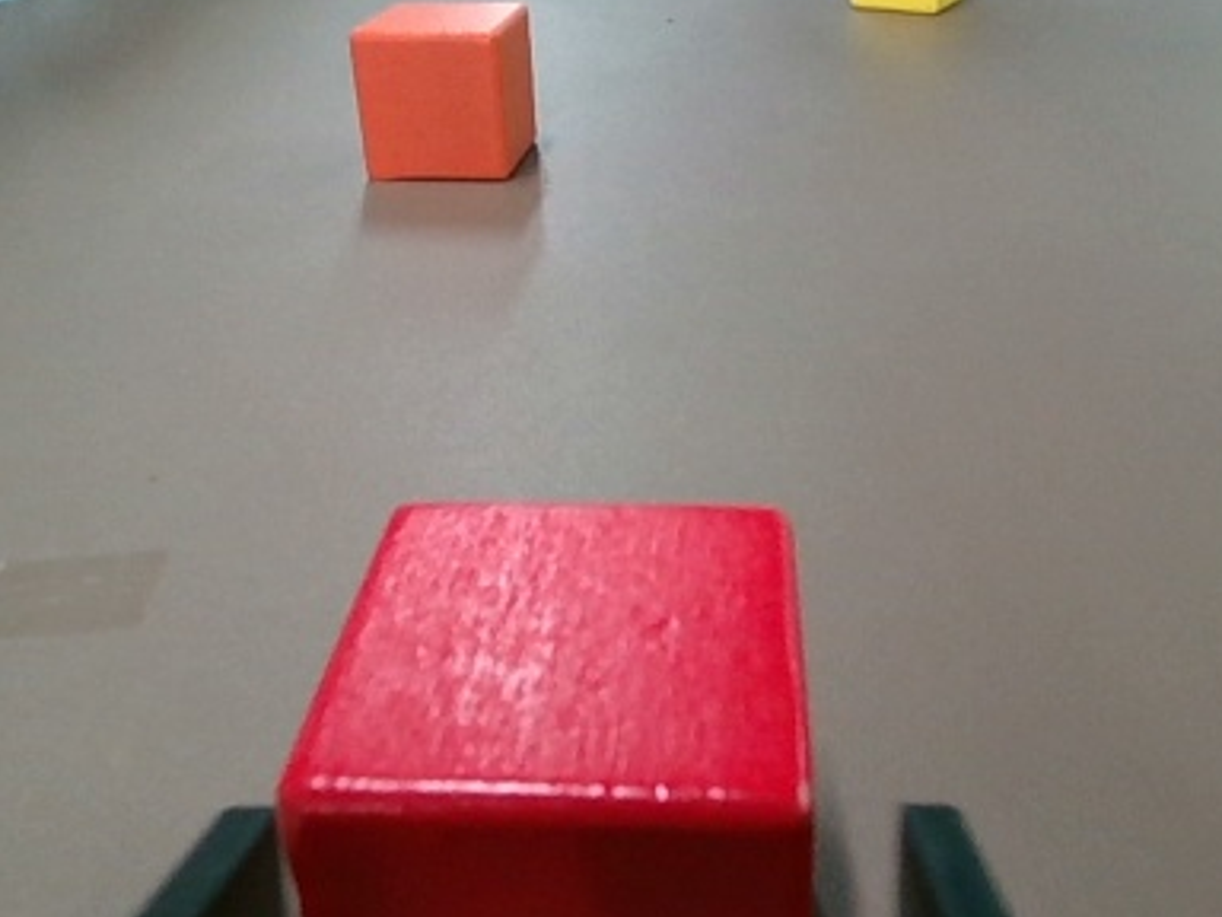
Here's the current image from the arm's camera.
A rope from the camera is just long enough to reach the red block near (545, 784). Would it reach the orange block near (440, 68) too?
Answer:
No
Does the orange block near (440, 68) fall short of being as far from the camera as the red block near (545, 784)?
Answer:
No
